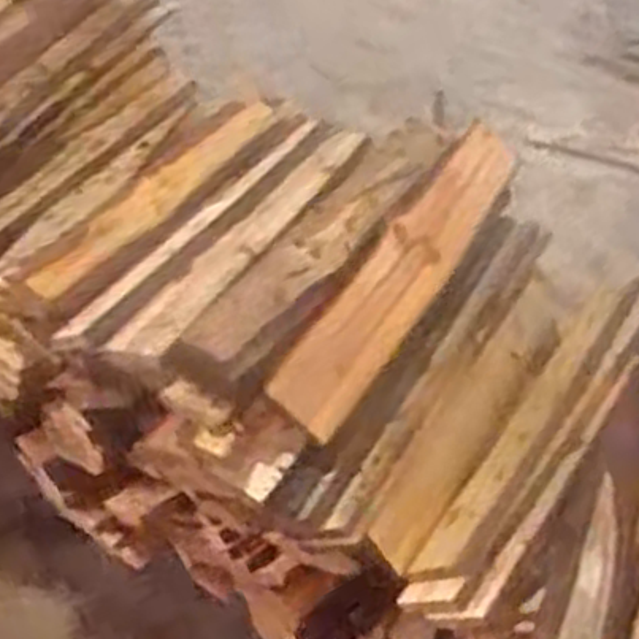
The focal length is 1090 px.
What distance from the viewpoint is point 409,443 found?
3.683 feet

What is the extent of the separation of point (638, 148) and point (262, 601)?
148.6 cm

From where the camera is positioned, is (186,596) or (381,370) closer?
(381,370)

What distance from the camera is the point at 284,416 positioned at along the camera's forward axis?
1081 mm

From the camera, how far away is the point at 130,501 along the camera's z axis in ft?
4.08

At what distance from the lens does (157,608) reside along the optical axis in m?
1.45

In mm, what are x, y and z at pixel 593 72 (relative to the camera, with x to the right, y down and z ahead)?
(650, -585, 2610)

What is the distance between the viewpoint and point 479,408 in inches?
49.16

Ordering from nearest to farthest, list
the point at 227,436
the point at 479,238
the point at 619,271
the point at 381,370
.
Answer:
1. the point at 227,436
2. the point at 381,370
3. the point at 479,238
4. the point at 619,271

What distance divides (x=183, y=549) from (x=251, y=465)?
10.21 inches

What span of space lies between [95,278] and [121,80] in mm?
456

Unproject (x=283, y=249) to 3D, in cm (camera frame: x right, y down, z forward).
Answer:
(-3.9, -7.4, 117.5)

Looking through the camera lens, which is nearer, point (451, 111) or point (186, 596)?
point (186, 596)

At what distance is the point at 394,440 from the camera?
1.11m

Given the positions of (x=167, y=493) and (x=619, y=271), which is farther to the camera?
(x=619, y=271)

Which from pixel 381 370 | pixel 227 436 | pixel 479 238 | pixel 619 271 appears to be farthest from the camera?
pixel 619 271

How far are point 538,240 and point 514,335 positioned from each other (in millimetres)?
124

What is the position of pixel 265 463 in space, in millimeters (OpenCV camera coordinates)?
(-53, 141, 1064)

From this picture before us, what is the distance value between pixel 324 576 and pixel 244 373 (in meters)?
0.25

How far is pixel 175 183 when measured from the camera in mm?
1309

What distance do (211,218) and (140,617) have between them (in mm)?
552

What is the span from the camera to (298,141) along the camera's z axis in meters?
1.35

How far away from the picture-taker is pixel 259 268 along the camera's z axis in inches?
45.56
